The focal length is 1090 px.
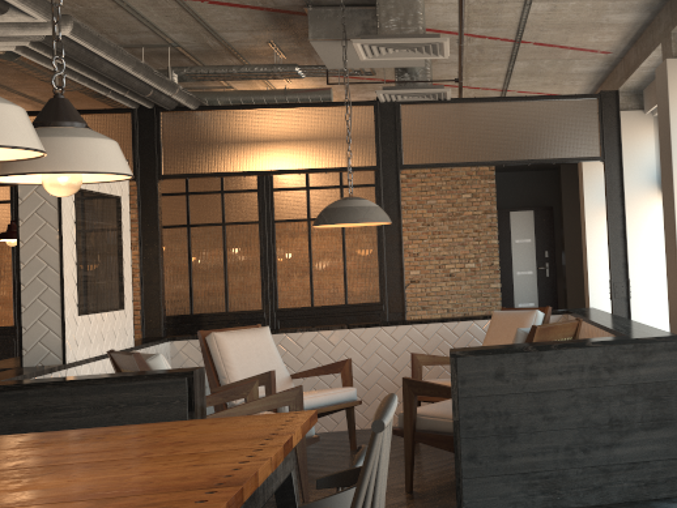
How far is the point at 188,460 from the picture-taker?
3.11 metres

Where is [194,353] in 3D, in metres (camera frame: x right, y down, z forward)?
(-1.03, 0.76, 9.14)

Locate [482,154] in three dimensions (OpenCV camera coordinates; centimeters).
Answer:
(125, -87, 968)

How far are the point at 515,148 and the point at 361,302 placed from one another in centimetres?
224

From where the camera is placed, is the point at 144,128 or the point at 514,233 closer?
the point at 144,128

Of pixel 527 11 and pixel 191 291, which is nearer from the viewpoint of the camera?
pixel 527 11

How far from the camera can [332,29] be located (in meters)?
7.80

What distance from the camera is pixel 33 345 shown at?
6920 millimetres

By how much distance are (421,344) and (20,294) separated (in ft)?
10.4

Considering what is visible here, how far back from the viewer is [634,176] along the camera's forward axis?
10292mm

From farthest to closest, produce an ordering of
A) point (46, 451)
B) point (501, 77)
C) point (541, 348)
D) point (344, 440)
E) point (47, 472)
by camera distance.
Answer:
point (501, 77) > point (344, 440) > point (541, 348) > point (46, 451) > point (47, 472)

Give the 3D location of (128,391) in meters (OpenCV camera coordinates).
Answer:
(-0.92, 0.64, 5.66)

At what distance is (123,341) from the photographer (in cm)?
799

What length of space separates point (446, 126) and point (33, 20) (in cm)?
405

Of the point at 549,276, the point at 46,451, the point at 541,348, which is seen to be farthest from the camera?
the point at 549,276

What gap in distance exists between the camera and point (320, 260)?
1087 cm

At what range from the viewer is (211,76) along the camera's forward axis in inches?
367

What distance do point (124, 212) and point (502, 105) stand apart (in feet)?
11.0

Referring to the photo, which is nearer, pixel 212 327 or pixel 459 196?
pixel 212 327

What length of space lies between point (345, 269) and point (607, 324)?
4.45 meters

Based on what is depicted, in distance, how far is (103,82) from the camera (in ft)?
28.4

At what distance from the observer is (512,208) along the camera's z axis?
16920 mm

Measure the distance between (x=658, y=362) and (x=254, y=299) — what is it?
19.7 ft
